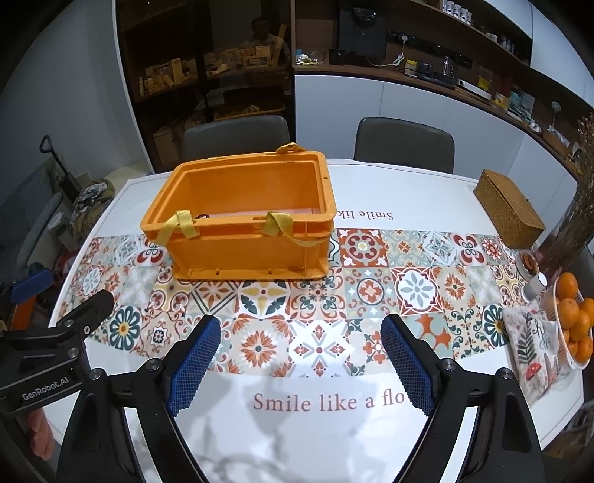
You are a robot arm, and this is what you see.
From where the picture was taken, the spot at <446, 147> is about 61.0 centimeters away.
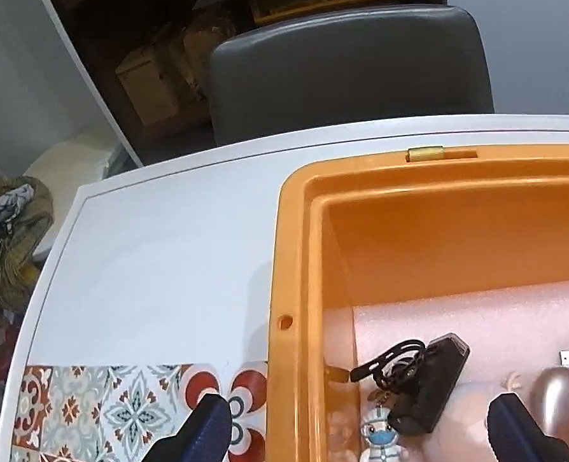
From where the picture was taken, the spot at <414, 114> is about 50.0 centimeters away.
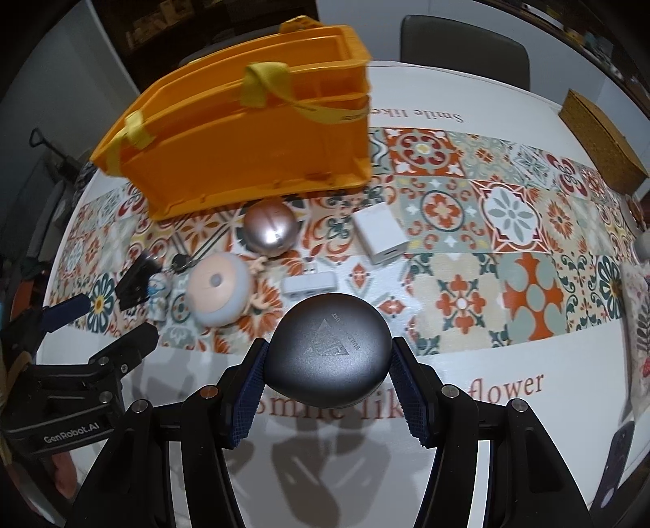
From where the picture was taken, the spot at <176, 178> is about 22.4 centimeters away.
